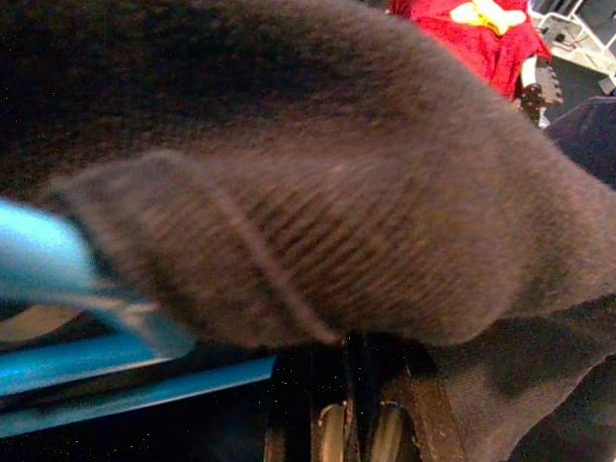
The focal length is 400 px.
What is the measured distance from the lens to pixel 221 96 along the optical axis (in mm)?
60

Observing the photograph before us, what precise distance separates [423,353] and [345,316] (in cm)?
1.7

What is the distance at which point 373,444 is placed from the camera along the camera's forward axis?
0.068 metres

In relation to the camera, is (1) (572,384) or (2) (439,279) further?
(1) (572,384)

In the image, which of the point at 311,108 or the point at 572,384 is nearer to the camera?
the point at 311,108

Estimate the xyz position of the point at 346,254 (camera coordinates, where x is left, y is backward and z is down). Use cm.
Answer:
(-0.5, -5.6, 0.3)

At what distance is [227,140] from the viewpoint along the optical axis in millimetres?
61

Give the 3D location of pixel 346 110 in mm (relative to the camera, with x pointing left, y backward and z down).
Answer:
(-6, -60, -18)

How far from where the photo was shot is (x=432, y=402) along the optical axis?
6.5 centimetres

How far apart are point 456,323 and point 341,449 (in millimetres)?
28

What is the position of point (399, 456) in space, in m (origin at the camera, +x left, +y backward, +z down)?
(-0.015, -0.067, 0.037)

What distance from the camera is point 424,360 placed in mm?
69

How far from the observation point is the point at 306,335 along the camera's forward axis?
6.7cm

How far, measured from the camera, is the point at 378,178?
0.185 ft

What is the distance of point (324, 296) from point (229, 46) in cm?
3.9

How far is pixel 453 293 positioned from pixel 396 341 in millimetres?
14

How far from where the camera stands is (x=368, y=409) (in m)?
0.069

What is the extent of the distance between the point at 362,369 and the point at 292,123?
43 millimetres

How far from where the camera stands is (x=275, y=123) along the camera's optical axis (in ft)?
0.201
